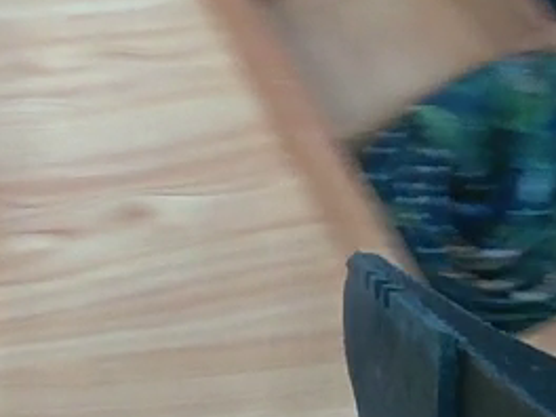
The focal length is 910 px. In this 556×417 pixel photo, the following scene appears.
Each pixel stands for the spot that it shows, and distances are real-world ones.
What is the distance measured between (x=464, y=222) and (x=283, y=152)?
0.304 ft

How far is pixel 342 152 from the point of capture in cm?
30.3

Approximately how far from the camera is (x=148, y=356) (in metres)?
0.325

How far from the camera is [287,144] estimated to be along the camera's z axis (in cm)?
35.0

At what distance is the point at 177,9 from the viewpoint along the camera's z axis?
380 mm

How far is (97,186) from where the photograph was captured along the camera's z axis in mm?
350

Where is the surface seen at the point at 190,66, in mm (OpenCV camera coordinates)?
(-36, -58, 369)

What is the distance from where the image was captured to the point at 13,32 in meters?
0.379

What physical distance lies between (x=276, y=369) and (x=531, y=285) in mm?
92

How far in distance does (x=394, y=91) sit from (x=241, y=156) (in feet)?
0.209

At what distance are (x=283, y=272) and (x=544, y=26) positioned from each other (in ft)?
0.400

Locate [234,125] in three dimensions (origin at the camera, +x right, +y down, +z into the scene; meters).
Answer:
(-0.018, -0.033, 0.358)

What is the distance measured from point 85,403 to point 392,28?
0.186 m

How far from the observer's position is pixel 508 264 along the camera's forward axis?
10.94 inches

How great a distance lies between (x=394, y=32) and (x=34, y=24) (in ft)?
0.498

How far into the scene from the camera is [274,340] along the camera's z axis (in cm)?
32.5

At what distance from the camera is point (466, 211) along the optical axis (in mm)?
281

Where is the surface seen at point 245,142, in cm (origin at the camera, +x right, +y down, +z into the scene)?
(-1.4, -2.6, 35.5)
